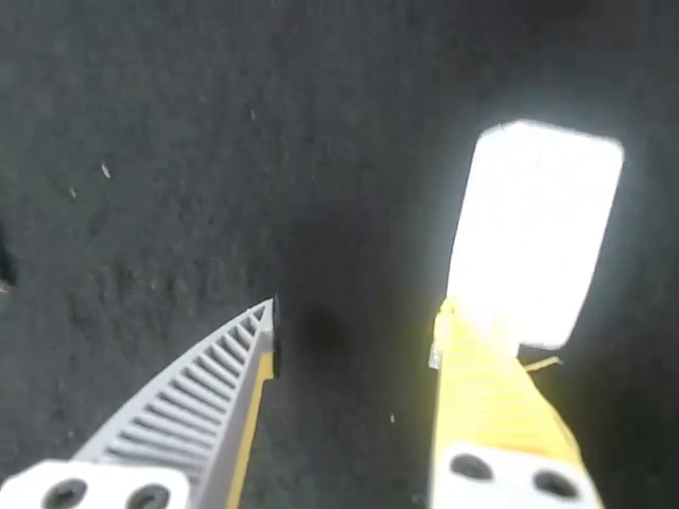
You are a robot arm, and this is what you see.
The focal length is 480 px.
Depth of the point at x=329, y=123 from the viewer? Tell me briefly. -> Depth: 13.9 centimetres.
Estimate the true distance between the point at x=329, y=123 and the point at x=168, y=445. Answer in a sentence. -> It comes to 9.4 centimetres.
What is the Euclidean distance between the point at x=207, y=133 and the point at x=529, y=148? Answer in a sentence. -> It comes to 8.8 centimetres.
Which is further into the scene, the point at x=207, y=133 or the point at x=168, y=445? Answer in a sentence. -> The point at x=207, y=133, it's more distant.
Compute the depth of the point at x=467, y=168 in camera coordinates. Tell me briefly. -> Roughly 13.9 centimetres from the viewpoint.
